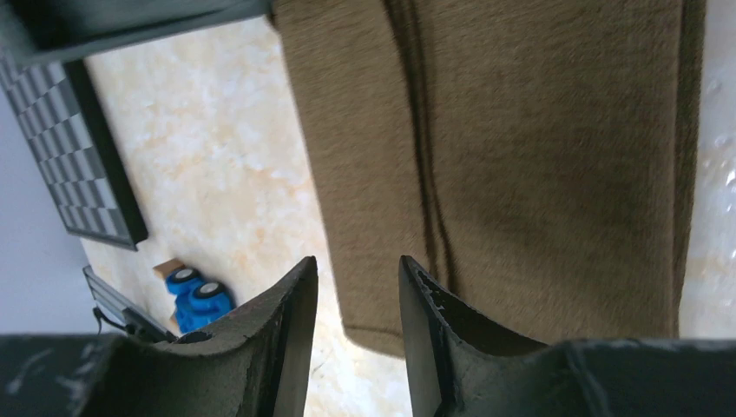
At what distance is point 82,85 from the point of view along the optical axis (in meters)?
0.385

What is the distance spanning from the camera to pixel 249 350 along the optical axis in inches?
2.43

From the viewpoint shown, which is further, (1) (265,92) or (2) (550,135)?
(1) (265,92)

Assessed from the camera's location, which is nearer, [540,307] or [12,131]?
[540,307]

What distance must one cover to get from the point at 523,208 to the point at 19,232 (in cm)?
84.4

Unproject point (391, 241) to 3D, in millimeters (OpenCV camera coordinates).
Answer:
(12, 16, 196)

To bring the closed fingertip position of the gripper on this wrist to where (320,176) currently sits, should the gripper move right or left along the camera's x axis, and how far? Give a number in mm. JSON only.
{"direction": "left", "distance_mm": 23}

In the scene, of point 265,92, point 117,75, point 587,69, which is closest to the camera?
point 587,69

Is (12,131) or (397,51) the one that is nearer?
(397,51)

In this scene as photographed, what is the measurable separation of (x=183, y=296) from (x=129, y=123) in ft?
0.590

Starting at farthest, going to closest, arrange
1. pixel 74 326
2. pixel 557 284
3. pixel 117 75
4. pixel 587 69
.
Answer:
pixel 74 326
pixel 117 75
pixel 557 284
pixel 587 69

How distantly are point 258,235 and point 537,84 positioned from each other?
8.78 inches

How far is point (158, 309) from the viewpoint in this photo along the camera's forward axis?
0.526 meters

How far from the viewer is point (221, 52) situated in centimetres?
24.2

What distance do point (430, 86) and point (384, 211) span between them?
0.215 ft

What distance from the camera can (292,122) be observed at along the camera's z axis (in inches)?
8.76

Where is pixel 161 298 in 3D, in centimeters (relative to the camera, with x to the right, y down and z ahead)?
(-27.9, 11.7, 50.1)

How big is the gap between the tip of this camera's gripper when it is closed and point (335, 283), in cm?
8.9

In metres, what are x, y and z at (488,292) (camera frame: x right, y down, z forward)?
(0.054, 0.037, 0.170)

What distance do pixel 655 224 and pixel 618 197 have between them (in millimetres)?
14

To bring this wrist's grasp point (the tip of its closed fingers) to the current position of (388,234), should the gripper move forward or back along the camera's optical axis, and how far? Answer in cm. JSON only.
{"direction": "forward", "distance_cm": 4.7}

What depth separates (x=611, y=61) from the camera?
0.115m

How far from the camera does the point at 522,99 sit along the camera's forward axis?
0.137 m

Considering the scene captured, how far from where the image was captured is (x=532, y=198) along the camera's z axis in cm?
14.4

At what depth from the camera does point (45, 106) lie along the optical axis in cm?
45.4

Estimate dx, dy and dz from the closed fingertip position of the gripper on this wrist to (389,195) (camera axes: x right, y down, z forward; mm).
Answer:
(14, -28, 38)

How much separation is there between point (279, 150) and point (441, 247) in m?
0.122
